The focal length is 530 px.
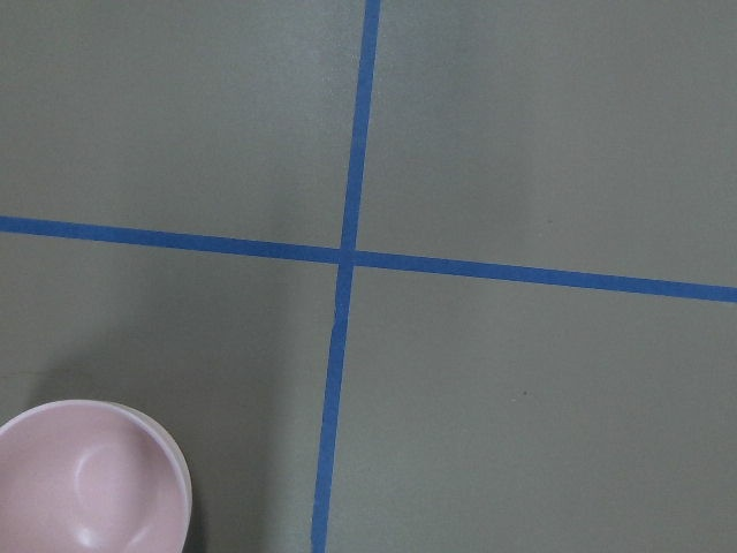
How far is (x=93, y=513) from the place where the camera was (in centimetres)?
33.4

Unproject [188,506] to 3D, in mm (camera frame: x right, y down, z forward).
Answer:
(-99, 128, 292)

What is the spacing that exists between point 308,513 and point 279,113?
261 millimetres

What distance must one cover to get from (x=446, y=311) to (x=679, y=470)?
0.618 feet

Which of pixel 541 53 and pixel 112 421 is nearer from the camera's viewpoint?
pixel 112 421

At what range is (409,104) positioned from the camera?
35.6 centimetres

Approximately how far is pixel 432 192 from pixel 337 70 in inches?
4.07

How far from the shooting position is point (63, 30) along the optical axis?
0.350m

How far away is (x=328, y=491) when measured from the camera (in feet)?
1.123

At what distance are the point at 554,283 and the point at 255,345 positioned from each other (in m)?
0.202

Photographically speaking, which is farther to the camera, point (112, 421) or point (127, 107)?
point (127, 107)

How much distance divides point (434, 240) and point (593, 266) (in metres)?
0.108

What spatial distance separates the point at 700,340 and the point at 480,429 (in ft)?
0.527

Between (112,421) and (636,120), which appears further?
(636,120)

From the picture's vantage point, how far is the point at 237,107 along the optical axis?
0.352m

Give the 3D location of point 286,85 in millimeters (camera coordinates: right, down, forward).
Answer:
(-55, -126, 354)

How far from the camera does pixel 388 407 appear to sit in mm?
346

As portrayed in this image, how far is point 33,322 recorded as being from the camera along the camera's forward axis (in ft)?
1.118

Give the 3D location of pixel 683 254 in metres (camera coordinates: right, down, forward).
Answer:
(0.213, -0.014, 0.359)

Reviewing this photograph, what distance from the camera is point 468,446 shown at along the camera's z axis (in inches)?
13.67

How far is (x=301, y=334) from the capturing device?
0.347 m
